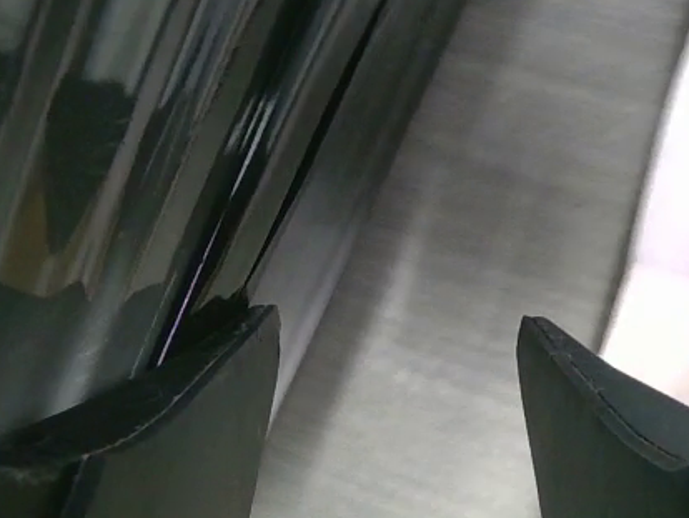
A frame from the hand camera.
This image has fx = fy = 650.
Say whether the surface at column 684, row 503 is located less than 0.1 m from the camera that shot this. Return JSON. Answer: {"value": true}
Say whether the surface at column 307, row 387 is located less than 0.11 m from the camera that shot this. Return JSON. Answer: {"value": false}
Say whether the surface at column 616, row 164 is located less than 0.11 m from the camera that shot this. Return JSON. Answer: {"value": false}
